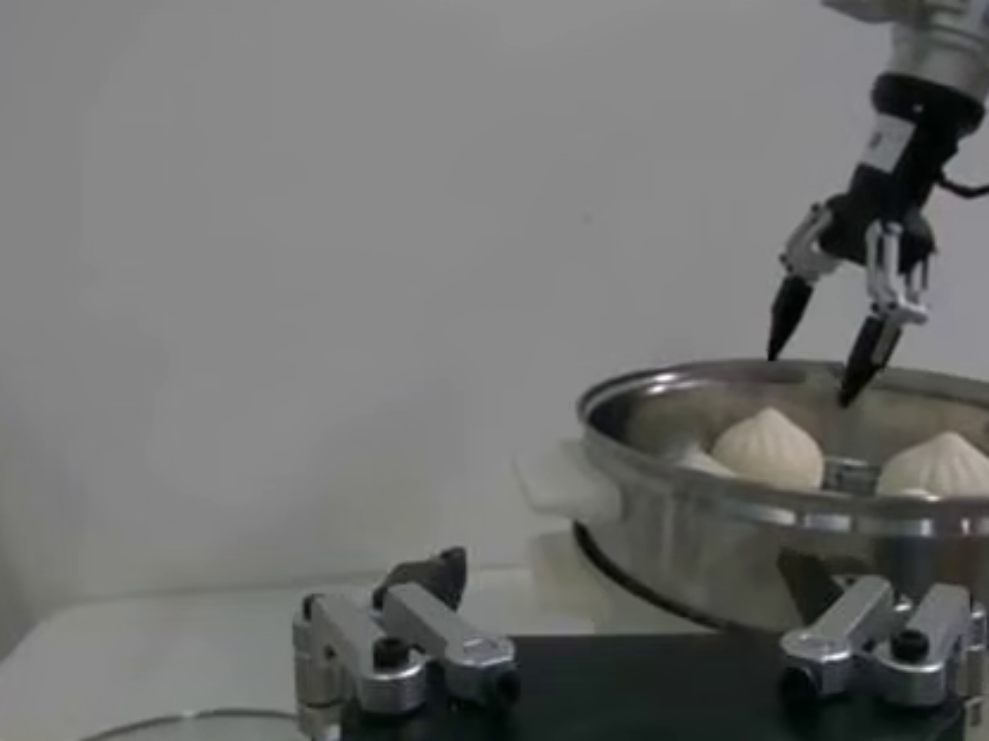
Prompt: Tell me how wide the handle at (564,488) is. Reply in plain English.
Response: The real-world width of the handle at (564,488) is close to 4.2 cm.

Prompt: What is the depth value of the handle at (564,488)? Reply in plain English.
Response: The depth of the handle at (564,488) is 40.0 cm.

